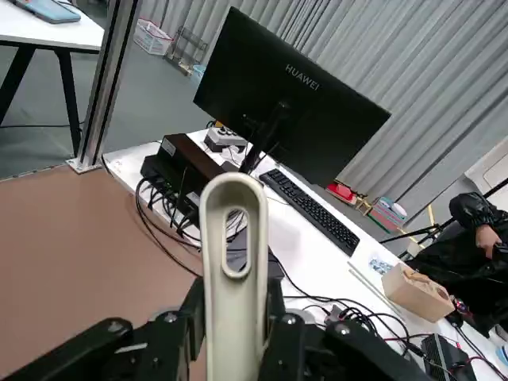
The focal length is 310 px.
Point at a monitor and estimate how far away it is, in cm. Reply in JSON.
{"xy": [286, 95], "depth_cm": 89.2}
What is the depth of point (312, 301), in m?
0.82
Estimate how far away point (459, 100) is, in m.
3.04
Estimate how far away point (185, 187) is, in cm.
82.2
